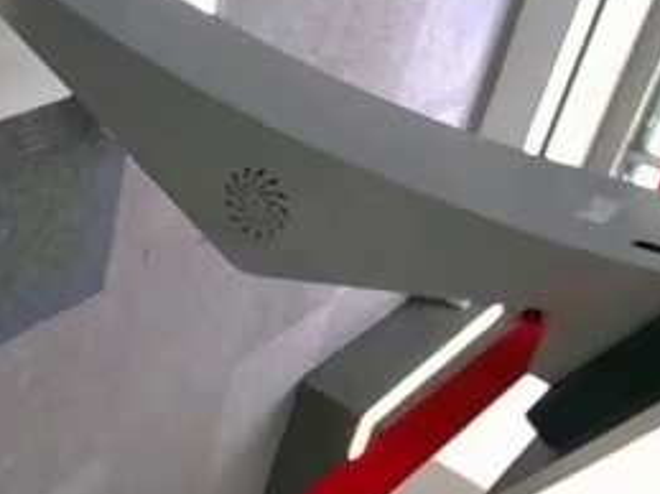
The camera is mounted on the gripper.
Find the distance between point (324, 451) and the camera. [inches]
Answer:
145.6 inches.
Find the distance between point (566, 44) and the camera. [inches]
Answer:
153.8 inches.
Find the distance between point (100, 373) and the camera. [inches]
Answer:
96.8 inches.
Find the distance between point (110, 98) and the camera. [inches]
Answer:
58.6 inches.
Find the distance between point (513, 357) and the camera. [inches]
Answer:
52.6 inches.
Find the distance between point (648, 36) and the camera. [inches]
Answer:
181.7 inches.
